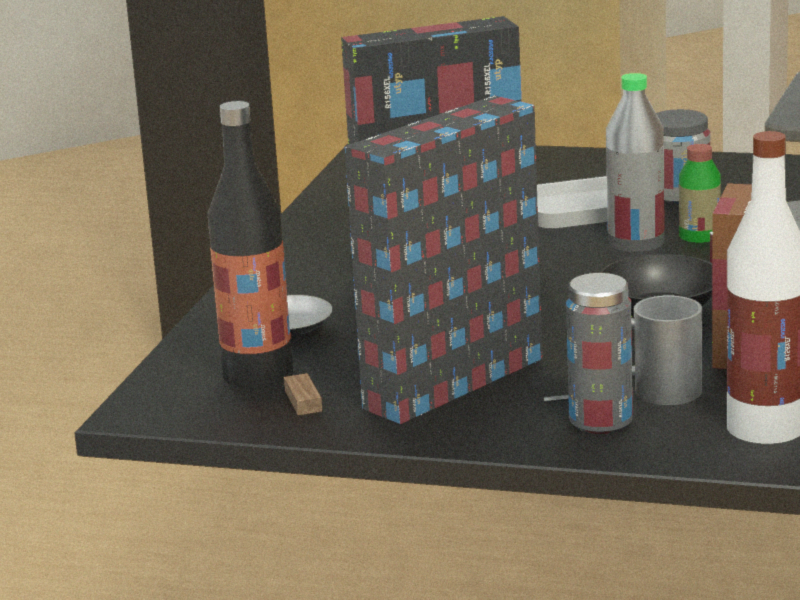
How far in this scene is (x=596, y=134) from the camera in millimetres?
3635

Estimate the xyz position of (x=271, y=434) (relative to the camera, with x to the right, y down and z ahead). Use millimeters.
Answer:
(-130, 136, 2115)

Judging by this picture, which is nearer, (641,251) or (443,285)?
(443,285)

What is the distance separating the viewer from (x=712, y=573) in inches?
133.08

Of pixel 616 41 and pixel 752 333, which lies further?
pixel 616 41

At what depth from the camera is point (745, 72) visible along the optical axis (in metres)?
4.734

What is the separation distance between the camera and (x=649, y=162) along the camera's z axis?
2.490 m

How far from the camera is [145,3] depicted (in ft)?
13.226

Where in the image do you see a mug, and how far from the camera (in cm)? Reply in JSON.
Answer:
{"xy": [668, 350], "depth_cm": 210.5}

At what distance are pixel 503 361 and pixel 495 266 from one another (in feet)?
0.360

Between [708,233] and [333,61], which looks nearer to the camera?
[708,233]

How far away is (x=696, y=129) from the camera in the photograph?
2.641 metres

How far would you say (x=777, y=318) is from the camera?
198.5cm

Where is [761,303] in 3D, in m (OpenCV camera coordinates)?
(0.342, 0.003, 1.981)

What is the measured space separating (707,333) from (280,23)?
5.309ft

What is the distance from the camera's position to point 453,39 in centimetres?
238.9

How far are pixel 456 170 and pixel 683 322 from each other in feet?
0.897

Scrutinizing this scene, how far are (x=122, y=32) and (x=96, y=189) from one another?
52.8 cm

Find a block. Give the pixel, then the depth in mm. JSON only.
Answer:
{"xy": [303, 394], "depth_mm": 2160}
